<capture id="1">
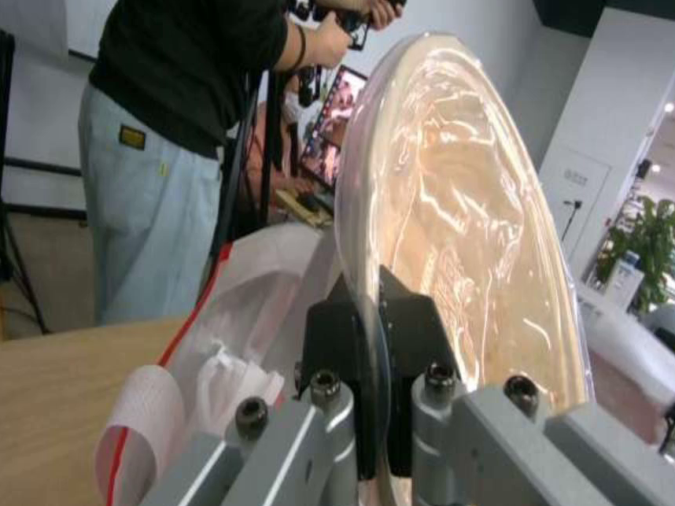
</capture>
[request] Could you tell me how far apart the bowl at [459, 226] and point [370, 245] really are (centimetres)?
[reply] Roughly 9.7 centimetres
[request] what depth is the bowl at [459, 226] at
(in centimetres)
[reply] Roughly 20.6 centimetres
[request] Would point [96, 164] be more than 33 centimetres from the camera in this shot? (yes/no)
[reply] Yes
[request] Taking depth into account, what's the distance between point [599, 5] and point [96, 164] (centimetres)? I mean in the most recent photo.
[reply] Roughly 611.2 centimetres
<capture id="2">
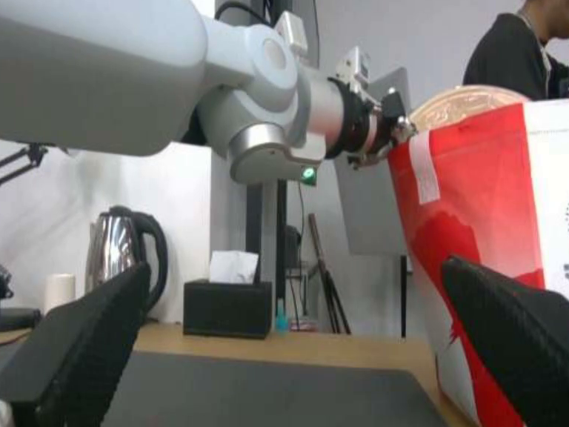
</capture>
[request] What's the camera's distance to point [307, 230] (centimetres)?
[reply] Roughly 317.0 centimetres
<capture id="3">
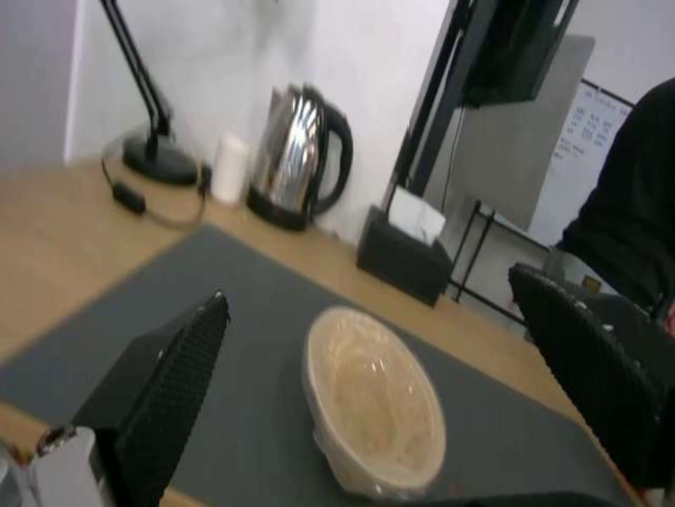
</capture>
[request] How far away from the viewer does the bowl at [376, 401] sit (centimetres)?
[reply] Roughly 39.6 centimetres
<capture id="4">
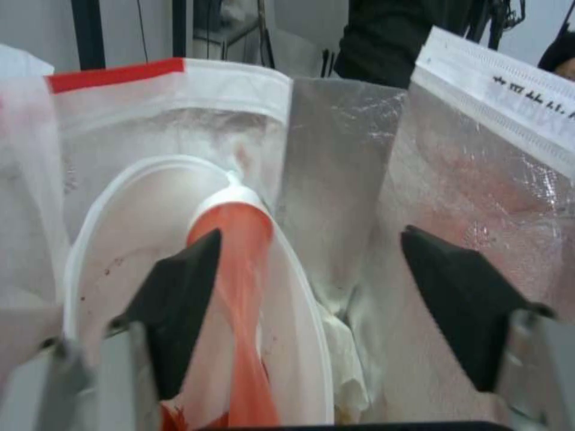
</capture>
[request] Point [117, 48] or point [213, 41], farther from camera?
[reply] Point [213, 41]
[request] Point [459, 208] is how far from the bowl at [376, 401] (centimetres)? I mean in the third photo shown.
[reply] Roughly 267.3 centimetres
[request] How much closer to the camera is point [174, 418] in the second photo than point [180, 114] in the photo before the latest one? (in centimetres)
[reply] 44.8 centimetres
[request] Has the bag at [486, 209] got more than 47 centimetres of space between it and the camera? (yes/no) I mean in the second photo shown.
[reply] No
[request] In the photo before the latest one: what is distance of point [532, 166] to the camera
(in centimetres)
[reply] Roughly 159.2 centimetres
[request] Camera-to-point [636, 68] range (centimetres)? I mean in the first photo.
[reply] Roughly 465.7 centimetres
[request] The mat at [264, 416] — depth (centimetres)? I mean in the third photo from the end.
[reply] Roughly 45.0 centimetres
